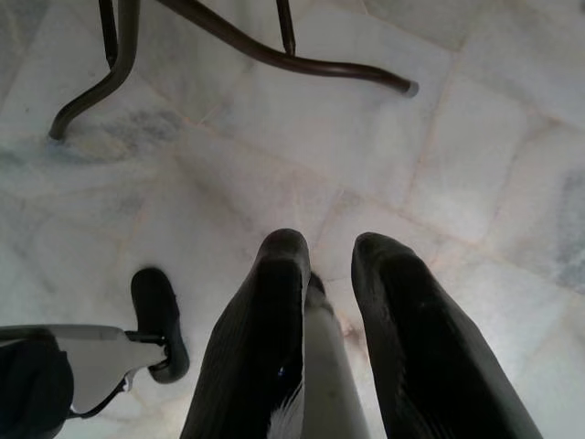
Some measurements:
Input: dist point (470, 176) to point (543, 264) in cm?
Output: 19.6 centimeters
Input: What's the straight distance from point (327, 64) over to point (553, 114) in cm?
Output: 42.0 centimeters
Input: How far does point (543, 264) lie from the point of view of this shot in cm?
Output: 63.1 centimeters
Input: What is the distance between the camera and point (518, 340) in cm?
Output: 62.9 centimeters
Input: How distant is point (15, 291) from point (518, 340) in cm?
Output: 89.9 centimeters
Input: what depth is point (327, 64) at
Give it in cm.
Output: 53.7 centimeters
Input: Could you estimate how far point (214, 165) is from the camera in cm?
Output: 66.3 centimeters
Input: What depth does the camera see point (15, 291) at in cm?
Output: 67.2 centimeters
